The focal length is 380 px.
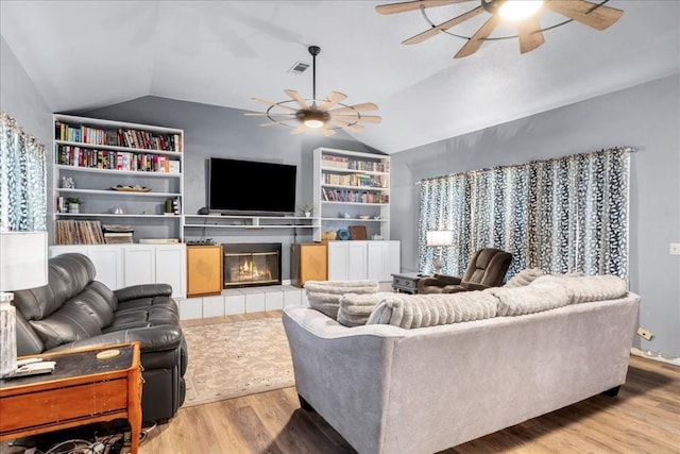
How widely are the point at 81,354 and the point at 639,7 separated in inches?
179

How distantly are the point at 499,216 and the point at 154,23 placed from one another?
4.52 m

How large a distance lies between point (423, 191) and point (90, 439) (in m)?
5.43

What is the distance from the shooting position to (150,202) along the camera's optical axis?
5531mm

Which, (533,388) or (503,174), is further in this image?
(503,174)

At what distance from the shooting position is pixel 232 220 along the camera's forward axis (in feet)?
20.0

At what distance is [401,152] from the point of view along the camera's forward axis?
22.9 feet

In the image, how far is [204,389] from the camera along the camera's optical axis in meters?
2.93

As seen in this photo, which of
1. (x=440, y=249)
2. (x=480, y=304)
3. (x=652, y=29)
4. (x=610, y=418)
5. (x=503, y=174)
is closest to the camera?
(x=480, y=304)

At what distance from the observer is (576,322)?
240 cm

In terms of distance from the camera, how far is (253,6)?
3264 millimetres

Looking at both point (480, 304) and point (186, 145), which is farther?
point (186, 145)

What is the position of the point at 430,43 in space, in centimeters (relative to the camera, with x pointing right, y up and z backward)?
(92, 186, -380)

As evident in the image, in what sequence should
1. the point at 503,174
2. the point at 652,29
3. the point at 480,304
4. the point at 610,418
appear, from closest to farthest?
the point at 480,304 < the point at 610,418 < the point at 652,29 < the point at 503,174

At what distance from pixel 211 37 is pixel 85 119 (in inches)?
89.5

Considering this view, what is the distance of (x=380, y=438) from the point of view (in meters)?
1.75

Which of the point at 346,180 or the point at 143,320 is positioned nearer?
the point at 143,320

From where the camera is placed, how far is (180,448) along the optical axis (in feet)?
7.10

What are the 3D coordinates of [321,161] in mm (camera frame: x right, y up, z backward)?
(-323, 1143, -6527)

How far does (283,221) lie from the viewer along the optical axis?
21.2ft

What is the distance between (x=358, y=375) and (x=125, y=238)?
4445 millimetres

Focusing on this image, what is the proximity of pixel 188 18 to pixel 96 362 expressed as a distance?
3068mm

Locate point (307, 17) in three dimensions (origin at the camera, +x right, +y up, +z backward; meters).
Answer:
(-0.29, 1.89, -3.40)
